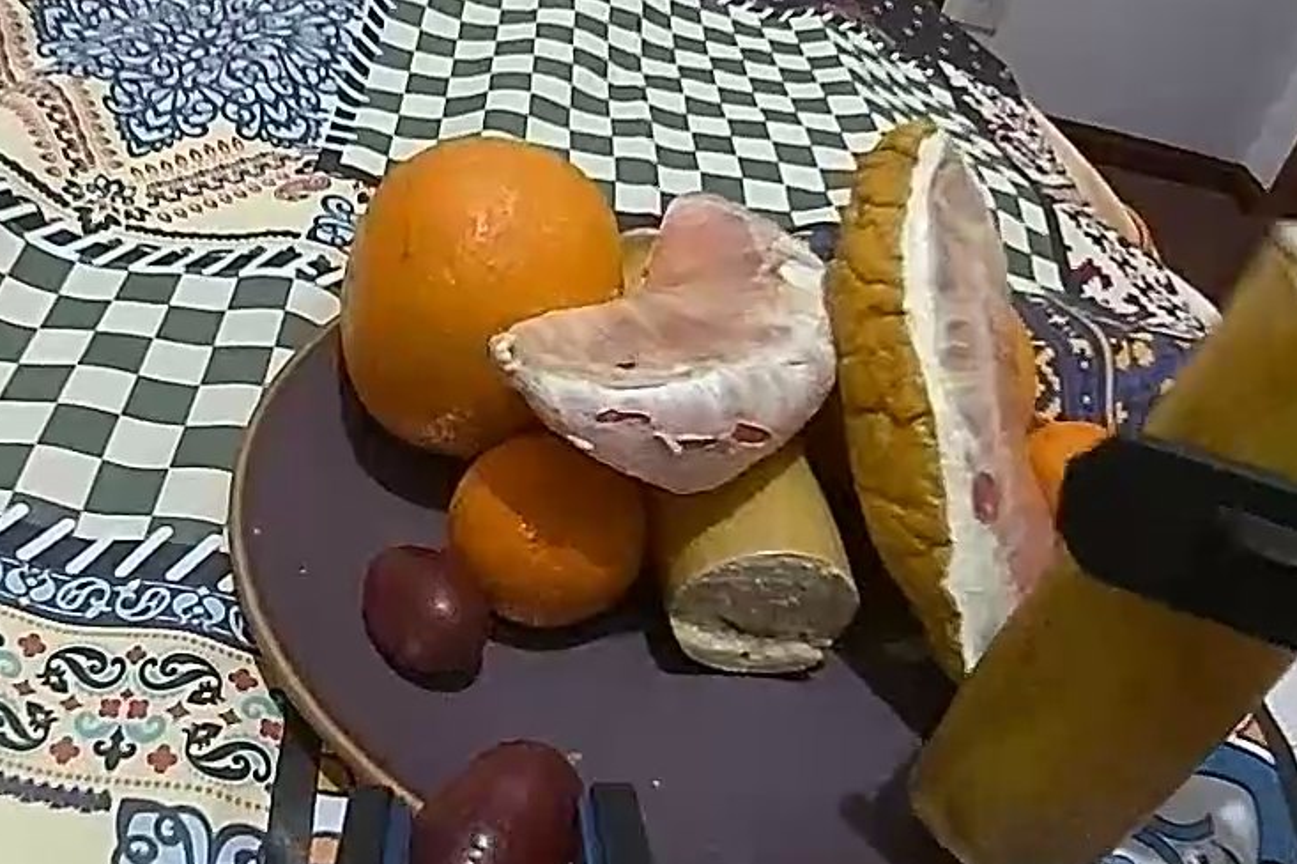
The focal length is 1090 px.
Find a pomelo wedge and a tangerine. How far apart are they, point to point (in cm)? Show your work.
Pomelo wedge: at (942, 397), depth ≈ 17.6 cm
Tangerine: at (547, 530), depth ≈ 19.0 cm
Gap in the image plane ≈ 7.2 cm
Depth gap = 19.0 − 17.6 = 1.4 cm
Total distance = √(gap in the image plane² + depth gap²) = √(7.2² + 1.4²) = 7.3 cm
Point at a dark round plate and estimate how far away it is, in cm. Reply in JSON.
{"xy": [676, 751], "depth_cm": 19.2}
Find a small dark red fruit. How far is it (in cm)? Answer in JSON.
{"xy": [491, 848], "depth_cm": 11.3}
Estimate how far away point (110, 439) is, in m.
0.220
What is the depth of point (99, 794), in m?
0.168
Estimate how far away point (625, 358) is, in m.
0.174
